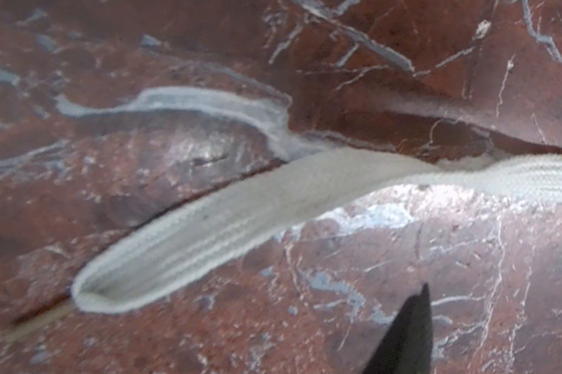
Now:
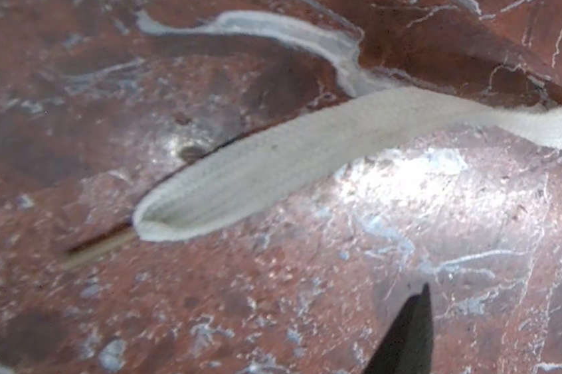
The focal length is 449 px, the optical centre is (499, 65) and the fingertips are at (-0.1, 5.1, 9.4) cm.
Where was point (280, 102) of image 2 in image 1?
[211, 171]
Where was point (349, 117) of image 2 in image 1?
[283, 183]
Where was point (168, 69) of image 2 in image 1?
[93, 148]
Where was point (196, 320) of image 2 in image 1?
out of view
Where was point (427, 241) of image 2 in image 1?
[377, 293]
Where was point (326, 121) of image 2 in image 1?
[260, 187]
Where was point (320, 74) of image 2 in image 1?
[250, 142]
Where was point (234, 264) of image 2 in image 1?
[181, 324]
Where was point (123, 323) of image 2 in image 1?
out of view
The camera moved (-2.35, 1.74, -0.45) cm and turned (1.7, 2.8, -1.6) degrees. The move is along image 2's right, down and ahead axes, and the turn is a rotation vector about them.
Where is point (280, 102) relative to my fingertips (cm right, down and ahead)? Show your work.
In image 1: (211, 171)
Lens distortion: small
Without the rotation = (211, 171) rotated by (-1.7, -2.8, 1.6) degrees = (173, 180)
Parallax in x = 173 - 280 = -107 px
Pixels from centre = 173 - 499 = -326 px
Depth = (focal length * move right - pixels from centre * move ahead) / parallax = (449 * (-2.35) - (-326) * (-0.45)) / (-107) = (-1055.15 - 146.7) / (-107) = -1201.85 / (-107) = 11.2 cm
Right of the camera = (x - centre x) * depth / focal length = (280 - 499) * 11.2 / 449 = -5.5 cm
Down from the camera = (y - centre y) * depth / focal length = (102 - 65) * 11.2 / 449 = 0.9 cm
Offset = (right, down, depth) - fingertips = (-5.5, 0.9, 11.2) - (-0.1, 5.1, 9.4) = (-5.4, -4.2, 1.8) cm
Between the fingers? no
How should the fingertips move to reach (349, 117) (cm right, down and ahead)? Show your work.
In image 1: (283, 183)
Lens distortion: small
Without the rotation = (283, 183) rotated by (-1.7, -2.8, 1.6) degrees = (250, 194)
Parallax in x = 250 - 349 = -99 px
Pixels from centre = 250 - 499 = -249 px
Depth = (focal length * move right - pixels from centre * move ahead) / parallax = (449 * (-2.35) - (-249) * (-0.45)) / (-99) = (-1055.15 - 112.05) / (-99) = -1167.2 / (-99) = 11.8 cm
Right of the camera = (x - centre x) * depth / focal length = (349 - 499) * 11.8 / 449 = -3.9 cm
Down from the camera = (y - centre y) * depth / focal length = (117 - 65) * 11.8 / 449 = 1.4 cm
Offset = (right, down, depth) - fingertips = (-3.9, 1.4, 11.8) - (-0.1, 5.1, 9.4) = (-3.8, -3.7, 2.4) cm
Between the fingers? no
